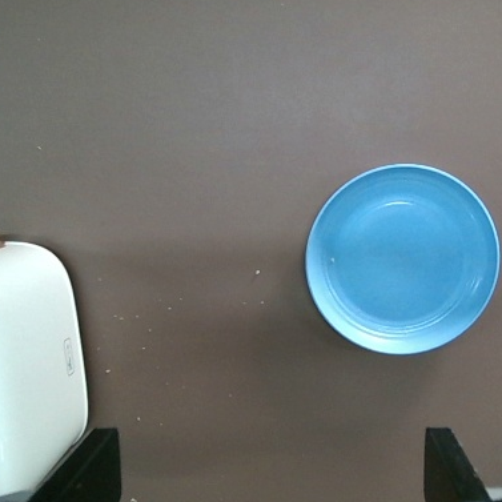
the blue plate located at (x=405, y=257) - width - 20 cm
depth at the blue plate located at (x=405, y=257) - 54 cm
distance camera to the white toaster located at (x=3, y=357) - 41 cm
